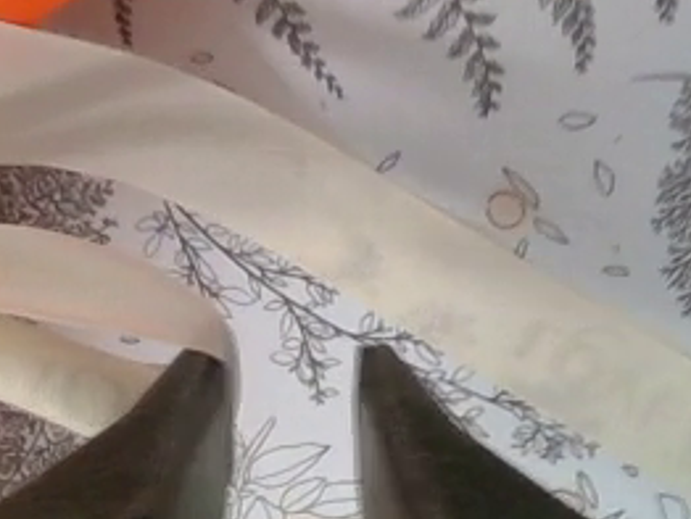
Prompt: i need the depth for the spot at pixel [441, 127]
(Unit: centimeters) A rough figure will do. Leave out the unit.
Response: 20

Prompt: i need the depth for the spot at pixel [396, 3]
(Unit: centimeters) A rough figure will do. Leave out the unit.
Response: 20

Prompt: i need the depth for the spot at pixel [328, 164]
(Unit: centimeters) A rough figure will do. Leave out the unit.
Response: 20

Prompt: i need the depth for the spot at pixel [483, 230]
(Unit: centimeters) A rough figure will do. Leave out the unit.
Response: 20

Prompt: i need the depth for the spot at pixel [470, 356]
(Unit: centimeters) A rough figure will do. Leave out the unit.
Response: 21

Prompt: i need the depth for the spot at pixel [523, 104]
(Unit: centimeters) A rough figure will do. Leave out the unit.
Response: 20

